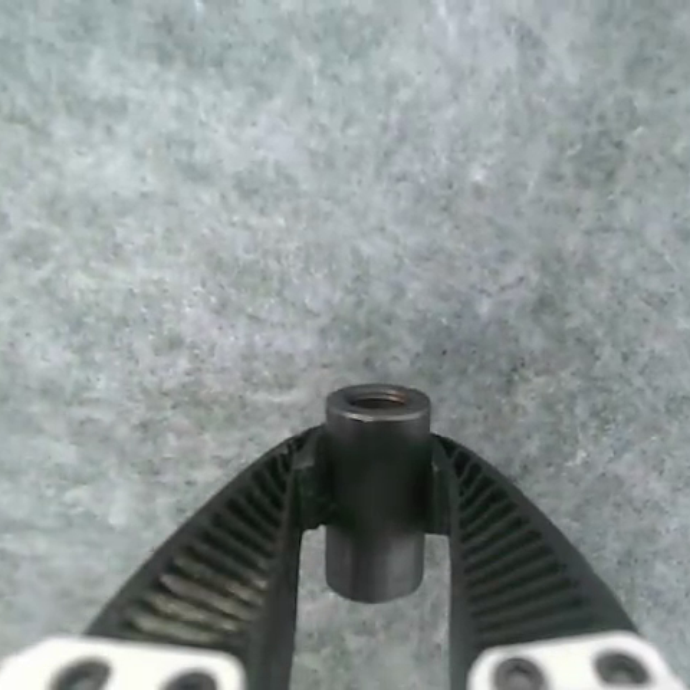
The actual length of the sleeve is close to 40 mm.
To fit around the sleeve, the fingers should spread 19 mm.
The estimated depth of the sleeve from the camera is 115 mm.
